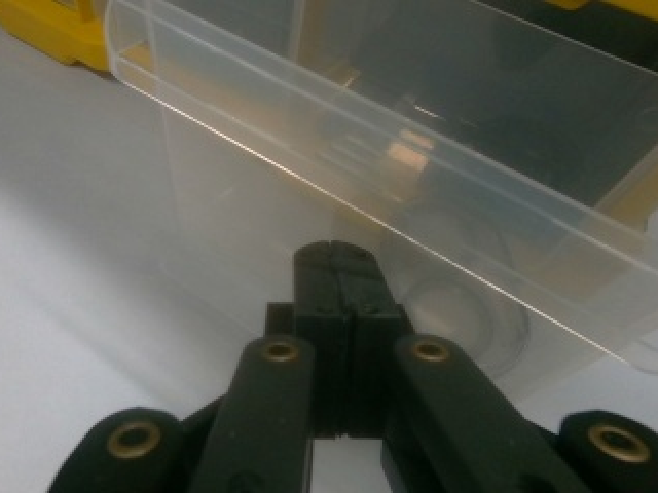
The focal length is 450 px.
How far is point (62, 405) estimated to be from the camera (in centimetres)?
13.2

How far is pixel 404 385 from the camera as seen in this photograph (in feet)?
0.213

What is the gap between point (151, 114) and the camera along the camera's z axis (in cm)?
21.7

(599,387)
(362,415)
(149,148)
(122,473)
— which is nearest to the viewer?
(122,473)

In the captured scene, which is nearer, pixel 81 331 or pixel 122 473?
pixel 122 473

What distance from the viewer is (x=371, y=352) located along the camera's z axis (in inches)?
2.96

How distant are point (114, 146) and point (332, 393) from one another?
0.583ft

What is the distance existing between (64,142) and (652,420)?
263mm

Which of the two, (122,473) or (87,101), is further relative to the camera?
(87,101)

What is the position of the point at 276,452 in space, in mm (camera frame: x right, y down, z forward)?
(-6, 23, 50)

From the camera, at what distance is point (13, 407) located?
128mm

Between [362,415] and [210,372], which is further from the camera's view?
[210,372]

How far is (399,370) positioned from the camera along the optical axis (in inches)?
2.62

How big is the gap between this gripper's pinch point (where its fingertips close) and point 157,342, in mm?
74

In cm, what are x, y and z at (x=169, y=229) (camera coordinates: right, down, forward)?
(-6.6, -0.7, 18.0)

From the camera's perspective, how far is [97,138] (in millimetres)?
202

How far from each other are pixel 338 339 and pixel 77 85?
0.219 meters

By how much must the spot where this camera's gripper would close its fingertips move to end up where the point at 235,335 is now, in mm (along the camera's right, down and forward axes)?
(-32, 25, 44)

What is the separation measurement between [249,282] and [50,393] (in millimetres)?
76

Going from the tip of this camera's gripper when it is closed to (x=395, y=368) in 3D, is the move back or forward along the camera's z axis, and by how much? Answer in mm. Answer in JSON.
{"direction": "back", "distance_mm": 45}

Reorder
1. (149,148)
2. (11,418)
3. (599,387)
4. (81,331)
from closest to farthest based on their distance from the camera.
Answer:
(11,418), (81,331), (599,387), (149,148)

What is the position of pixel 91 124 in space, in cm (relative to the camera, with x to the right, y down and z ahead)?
(-11.5, -5.9, 20.7)

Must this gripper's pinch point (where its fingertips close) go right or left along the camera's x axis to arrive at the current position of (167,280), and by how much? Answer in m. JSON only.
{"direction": "left", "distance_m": 0.060}

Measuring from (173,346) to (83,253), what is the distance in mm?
54

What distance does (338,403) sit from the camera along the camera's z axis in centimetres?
7.2

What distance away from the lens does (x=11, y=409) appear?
0.420ft

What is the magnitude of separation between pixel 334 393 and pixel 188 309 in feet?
0.335
